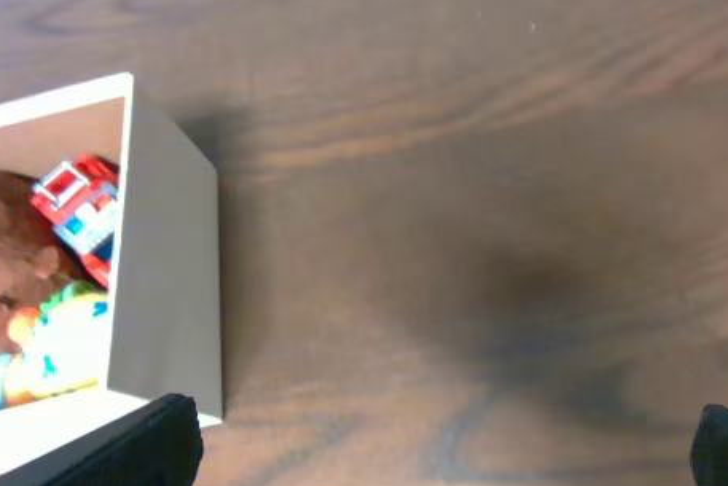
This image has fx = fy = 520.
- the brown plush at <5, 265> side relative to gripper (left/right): left
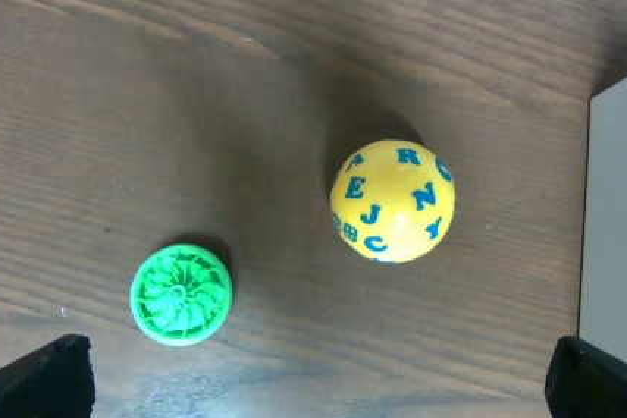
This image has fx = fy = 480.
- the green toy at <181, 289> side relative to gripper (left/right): left
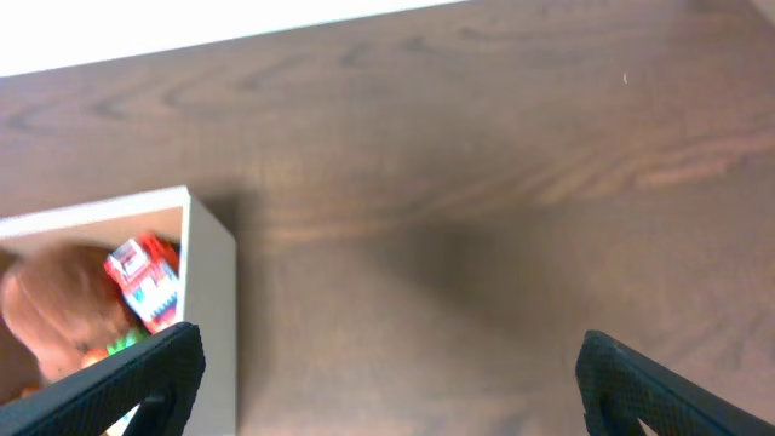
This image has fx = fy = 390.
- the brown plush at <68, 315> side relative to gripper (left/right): left
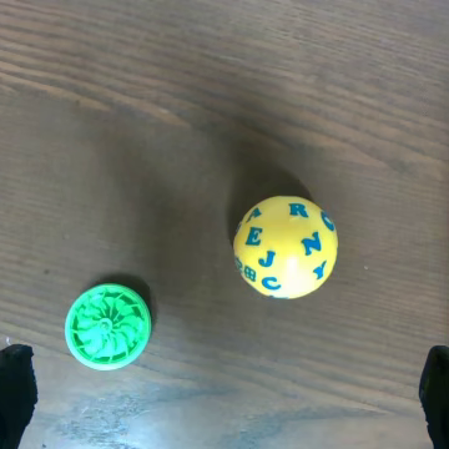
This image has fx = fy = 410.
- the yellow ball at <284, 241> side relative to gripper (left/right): right
